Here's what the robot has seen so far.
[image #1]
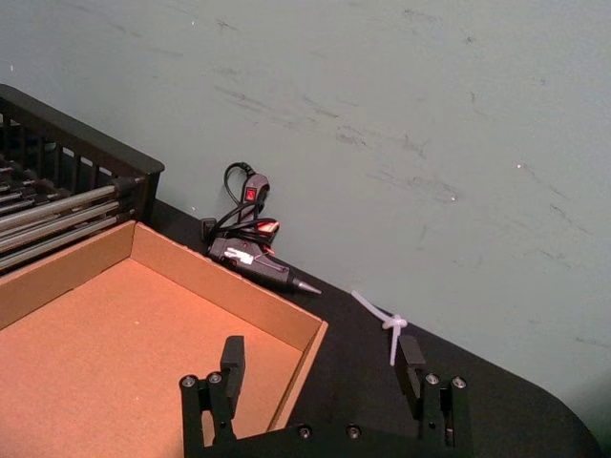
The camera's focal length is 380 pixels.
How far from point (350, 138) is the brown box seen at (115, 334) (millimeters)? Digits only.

269

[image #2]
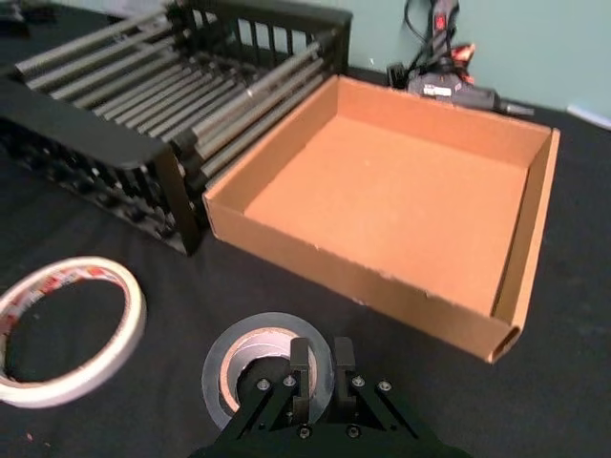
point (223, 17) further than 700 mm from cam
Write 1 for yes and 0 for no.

0

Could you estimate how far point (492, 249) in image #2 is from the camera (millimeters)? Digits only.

266

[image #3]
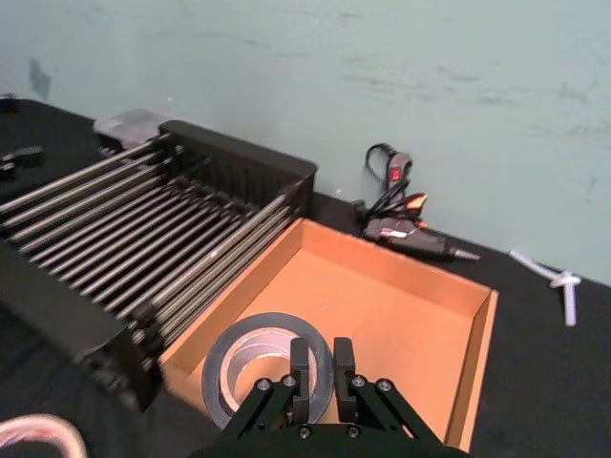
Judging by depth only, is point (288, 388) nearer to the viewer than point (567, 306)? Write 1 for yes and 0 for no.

1

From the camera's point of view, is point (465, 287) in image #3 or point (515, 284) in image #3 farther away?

point (515, 284) in image #3

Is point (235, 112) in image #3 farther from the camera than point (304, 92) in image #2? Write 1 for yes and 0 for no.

1

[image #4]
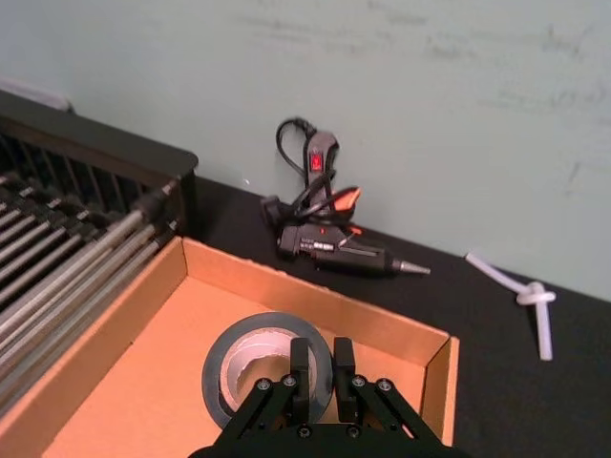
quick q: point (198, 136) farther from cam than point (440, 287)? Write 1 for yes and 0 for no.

1

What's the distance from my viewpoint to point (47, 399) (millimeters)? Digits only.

189

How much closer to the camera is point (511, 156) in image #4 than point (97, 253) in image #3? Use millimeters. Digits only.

121

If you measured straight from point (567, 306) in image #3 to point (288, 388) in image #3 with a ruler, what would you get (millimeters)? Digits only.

330

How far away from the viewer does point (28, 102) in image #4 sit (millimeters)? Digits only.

296

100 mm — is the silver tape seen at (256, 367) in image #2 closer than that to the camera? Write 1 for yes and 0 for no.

0

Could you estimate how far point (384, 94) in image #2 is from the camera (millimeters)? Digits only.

349

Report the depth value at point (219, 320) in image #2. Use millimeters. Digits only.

232

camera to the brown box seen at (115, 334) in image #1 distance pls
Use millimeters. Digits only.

279

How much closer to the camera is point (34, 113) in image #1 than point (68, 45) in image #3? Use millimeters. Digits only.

268

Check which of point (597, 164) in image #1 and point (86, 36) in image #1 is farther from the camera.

point (86, 36) in image #1

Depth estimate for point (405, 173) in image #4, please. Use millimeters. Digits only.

305

